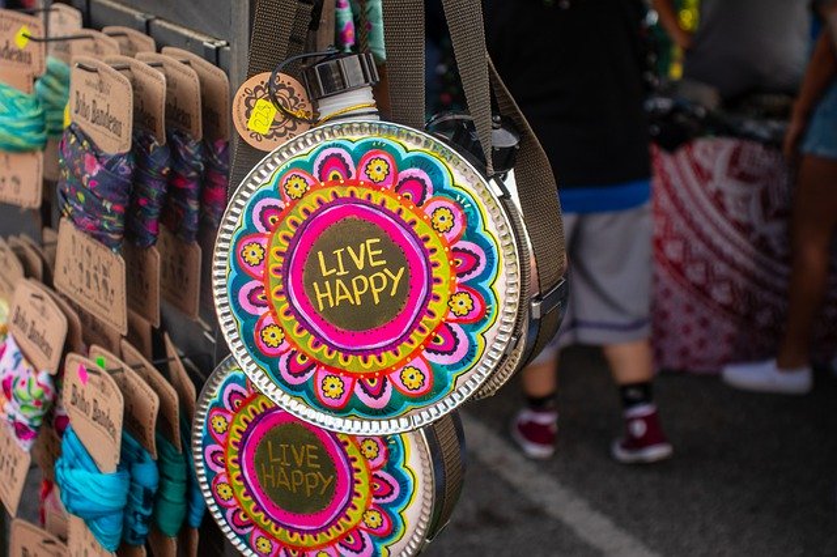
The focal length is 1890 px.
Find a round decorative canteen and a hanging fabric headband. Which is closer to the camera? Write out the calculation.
Round decorative canteen: at (368, 279), depth ~ 118.4 cm
Hanging fabric headband: at (94, 187), depth ~ 138.2 cm
Comparison: 118.4 < 138.2
Closer to the camera: round decorative canteen
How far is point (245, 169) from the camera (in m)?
1.26
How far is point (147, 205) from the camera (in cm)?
139.7
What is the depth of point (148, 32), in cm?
145.9
